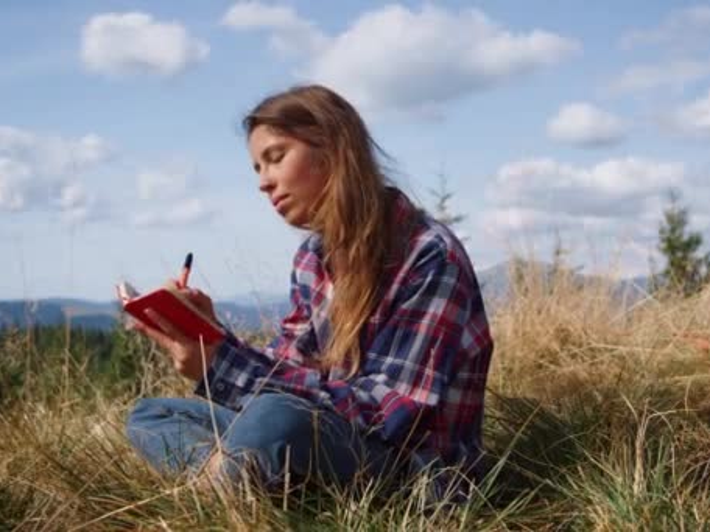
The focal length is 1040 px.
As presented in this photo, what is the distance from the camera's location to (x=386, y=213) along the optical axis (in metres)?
2.70

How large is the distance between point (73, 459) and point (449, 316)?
108cm

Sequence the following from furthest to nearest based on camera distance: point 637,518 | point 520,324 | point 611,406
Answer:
point 520,324, point 611,406, point 637,518

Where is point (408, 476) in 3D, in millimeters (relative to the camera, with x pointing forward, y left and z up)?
(2490, -129, -505)

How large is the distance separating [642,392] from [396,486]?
4.20ft

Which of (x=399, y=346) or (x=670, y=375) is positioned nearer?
(x=399, y=346)

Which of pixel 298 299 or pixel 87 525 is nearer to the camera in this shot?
pixel 87 525

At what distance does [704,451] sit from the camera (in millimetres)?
2905

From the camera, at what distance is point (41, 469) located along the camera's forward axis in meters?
2.81

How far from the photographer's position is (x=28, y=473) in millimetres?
2847

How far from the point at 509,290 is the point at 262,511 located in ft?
11.1

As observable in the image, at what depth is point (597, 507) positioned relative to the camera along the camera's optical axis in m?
2.27

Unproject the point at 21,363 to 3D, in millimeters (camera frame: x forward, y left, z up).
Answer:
(4527, 1439, -419)

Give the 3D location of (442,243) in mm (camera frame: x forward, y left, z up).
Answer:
(2559, -217, 56)

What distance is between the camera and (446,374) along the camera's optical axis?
2.49 metres

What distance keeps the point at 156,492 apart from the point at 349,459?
47 centimetres

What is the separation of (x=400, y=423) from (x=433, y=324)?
0.82 ft

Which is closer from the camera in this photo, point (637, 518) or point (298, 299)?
point (637, 518)

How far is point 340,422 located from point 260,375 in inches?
9.4

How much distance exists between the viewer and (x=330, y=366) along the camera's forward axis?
2.59 metres

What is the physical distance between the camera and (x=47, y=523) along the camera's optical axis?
233 cm

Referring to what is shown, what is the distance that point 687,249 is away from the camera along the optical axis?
12.5 metres

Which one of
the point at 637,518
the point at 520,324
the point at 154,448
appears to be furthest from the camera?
the point at 520,324
